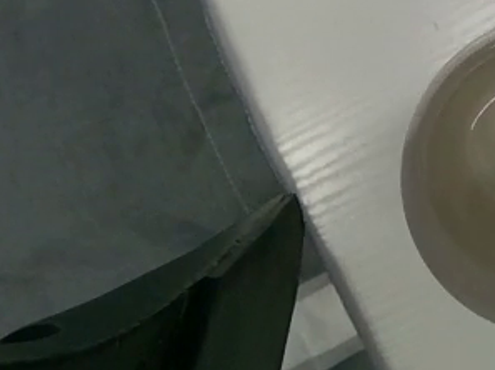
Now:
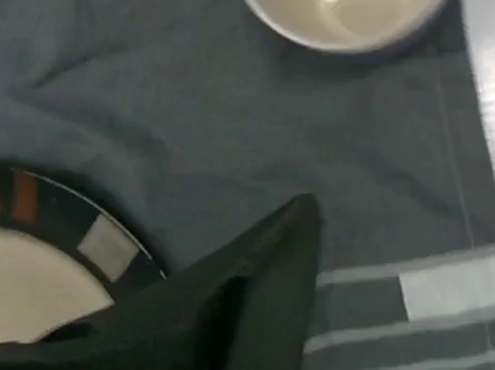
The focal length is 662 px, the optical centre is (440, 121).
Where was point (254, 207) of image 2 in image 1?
[31, 307]
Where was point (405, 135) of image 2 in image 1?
[174, 184]
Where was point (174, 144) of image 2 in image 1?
out of view
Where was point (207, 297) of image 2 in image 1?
on the gripper
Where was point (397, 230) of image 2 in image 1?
hidden
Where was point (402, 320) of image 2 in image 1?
out of view
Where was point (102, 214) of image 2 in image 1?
out of view
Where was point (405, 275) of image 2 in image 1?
hidden
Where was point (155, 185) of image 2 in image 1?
out of view
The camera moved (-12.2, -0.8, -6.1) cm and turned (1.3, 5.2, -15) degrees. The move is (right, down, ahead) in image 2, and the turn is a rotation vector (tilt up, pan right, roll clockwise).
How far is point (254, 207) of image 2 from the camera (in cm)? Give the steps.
Same point in image 1: (31, 307)
Lens distortion: too large to triangulate
Estimated depth: about 31.8 cm
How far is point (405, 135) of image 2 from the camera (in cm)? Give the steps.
Same point in image 1: (174, 184)
Lens distortion: small
Corrected for the turn = (174, 184) rotated by (-1.3, -5.2, 15) degrees = (92, 120)
Disparity in x = 92 - 405 = -313 px
Pixels from centre = 92 - 440 = -348 px
Depth = (focal length * move right - pixels from centre * move ahead) / disparity = (662 * (-12.2) - (-348) * (-6.1)) / (-313) = (-8076.4 - 2122.8) / (-313) = -10199.2 / (-313) = 32.6 cm
